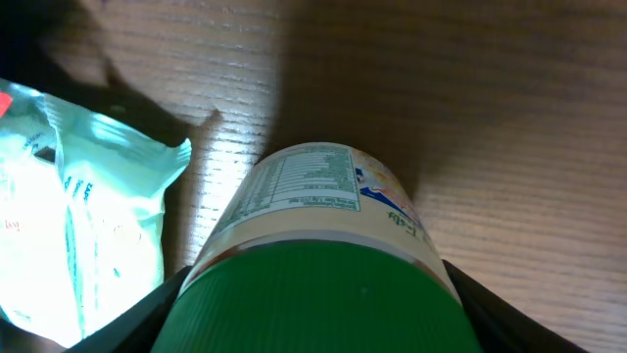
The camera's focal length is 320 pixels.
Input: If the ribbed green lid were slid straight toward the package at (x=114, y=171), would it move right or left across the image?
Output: Left
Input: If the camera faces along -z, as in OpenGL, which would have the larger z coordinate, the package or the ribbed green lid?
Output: The ribbed green lid
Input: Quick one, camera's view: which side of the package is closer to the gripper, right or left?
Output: Right
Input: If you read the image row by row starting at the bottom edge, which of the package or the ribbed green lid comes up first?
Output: The ribbed green lid
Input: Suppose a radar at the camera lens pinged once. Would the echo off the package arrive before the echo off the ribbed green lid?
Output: No
